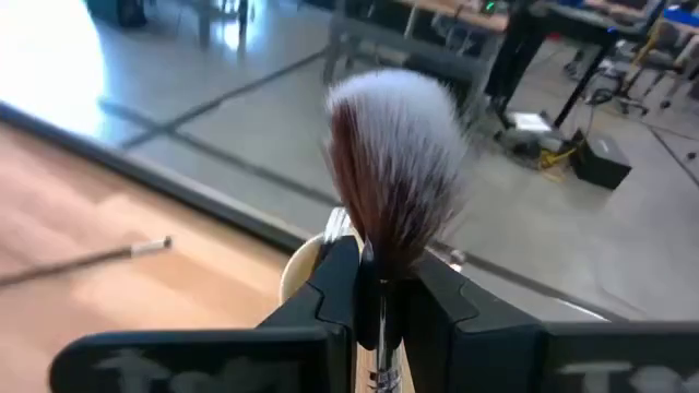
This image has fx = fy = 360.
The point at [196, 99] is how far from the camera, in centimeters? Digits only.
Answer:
234.9
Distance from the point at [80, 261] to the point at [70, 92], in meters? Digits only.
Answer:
2.357
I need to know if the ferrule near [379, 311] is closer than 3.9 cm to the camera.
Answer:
no
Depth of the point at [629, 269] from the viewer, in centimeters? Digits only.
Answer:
192.1
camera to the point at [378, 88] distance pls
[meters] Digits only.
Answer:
0.078
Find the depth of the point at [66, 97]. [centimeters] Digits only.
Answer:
205.6
